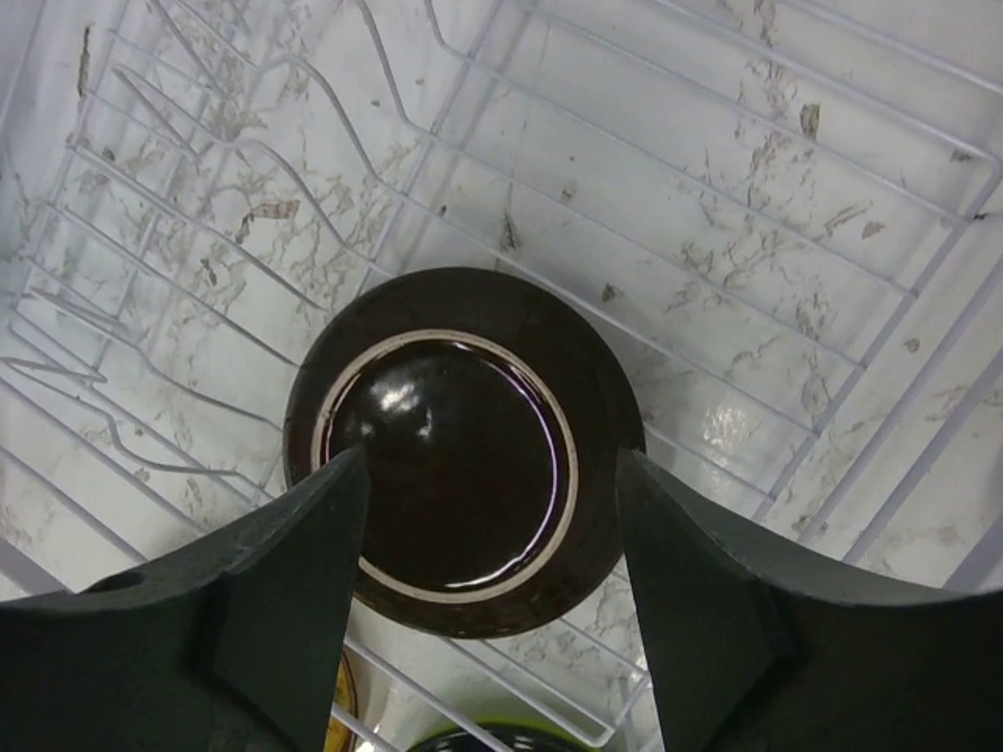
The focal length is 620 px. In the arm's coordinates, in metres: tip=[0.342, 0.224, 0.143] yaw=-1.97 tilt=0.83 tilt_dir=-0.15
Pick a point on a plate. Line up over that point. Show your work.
Plate: pixel (489, 406)
Going straight down, the gripper lands at: (549, 418)
Gap right in the image ≈ -0.023 m
Gap up in the image ≈ 0.003 m
Image right, in the arm's axes = (cos(yaw), sin(yaw)) = (cos(-1.97), sin(-1.97)) = (-0.389, -0.921)
Image up, in the arm's axes = (-sin(yaw), cos(yaw)) = (0.921, -0.389)
Move = gap right · image right + gap up · image up = -0.023 · (-0.389, -0.921) + 0.003 · (0.921, -0.389) = (0.012, 0.020) m
New position = tip + move = (0.342, 0.224) + (0.012, 0.020) = (0.354, 0.244) m
Distance to move = √(0.012² + 0.020²) = 0.023 m
Lined up to begin with (within 0.02 m)? 0.023 ≥ 0.02, so no
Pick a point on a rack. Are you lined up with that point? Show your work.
Rack: pixel (513, 163)
Going straight down, the gripper lands at: (549, 418)
Gap right in the image ≈ -0.023 m
Gap up in the image ≈ 0.105 m
Image right, in the arm's axes = (cos(yaw), sin(yaw)) = (cos(-1.97), sin(-1.97)) = (-0.389, -0.921)
Image up, in the arm's axes = (-sin(yaw), cos(yaw)) = (0.921, -0.389)
Move = gap right · image right + gap up · image up = -0.023 · (-0.389, -0.921) + 0.105 · (0.921, -0.389) = (0.106, -0.020) m
New position = tip + move = (0.342, 0.224) + (0.106, -0.020) = (0.448, 0.204) m
Distance to move = √(0.106² + (-0.020)²) = 0.108 m
Lined up (within 0.02 m)? 0.108 ≥ 0.02, so no
